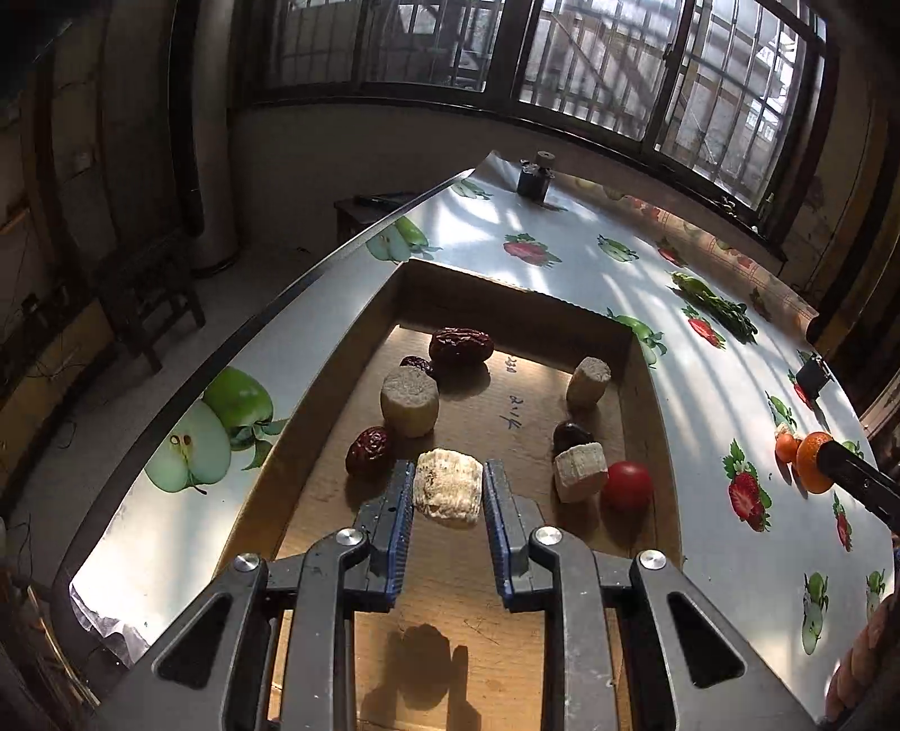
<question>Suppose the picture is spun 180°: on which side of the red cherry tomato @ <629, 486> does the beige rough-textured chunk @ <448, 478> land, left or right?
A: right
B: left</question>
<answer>A</answer>
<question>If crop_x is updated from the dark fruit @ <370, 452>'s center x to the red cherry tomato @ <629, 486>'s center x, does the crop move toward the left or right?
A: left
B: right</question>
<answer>B</answer>
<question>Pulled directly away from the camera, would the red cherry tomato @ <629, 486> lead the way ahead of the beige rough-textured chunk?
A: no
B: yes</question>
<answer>B</answer>
